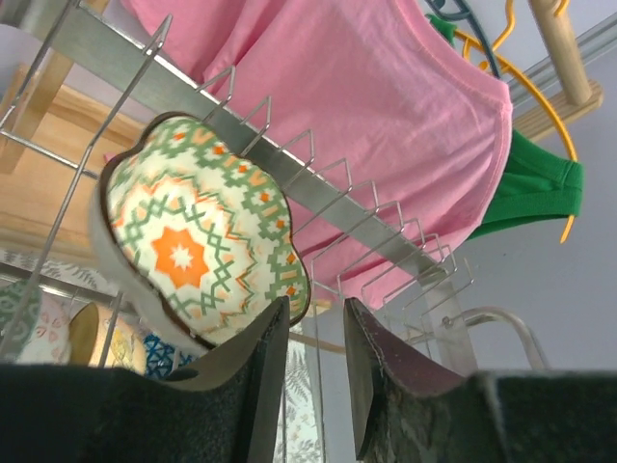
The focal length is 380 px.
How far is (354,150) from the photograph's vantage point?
1.422 feet

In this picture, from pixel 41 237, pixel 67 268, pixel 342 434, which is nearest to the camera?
pixel 41 237

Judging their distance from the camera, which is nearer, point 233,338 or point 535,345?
point 233,338

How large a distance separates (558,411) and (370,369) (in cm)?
3.9

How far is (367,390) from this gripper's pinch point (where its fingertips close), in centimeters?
7.6

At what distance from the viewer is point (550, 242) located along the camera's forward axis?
535mm

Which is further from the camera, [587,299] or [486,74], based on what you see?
[587,299]

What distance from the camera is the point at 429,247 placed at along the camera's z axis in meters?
0.417

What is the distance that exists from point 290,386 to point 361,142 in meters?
0.430

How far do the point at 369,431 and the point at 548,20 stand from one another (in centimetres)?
48.0

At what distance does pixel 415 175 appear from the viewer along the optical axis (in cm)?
41.4

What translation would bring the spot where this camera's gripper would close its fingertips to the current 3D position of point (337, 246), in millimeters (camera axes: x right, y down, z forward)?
(32, -6, 310)

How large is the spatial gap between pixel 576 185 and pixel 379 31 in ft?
0.800

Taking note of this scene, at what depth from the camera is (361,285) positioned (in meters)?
0.454

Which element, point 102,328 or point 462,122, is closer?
point 102,328

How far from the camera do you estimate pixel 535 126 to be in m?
0.535

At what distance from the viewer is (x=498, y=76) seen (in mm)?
359

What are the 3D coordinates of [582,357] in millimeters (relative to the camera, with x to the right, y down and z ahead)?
(25, 11, 34)

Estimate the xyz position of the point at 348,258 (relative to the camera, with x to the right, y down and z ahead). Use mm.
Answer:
(44, 26, 456)

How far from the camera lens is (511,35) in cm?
54.3

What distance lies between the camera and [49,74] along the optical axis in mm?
360

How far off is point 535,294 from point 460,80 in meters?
0.333

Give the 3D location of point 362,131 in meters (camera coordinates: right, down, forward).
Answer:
(0.057, -0.117, 0.422)

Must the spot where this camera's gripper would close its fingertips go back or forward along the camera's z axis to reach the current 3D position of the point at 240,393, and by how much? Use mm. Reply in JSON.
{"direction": "back", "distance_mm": 81}

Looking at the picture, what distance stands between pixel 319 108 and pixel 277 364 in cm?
37.8

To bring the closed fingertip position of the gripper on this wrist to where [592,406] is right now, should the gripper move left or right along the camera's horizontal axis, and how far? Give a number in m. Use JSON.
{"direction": "right", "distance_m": 0.024}

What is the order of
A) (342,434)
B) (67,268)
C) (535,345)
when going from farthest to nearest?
(342,434) → (67,268) → (535,345)
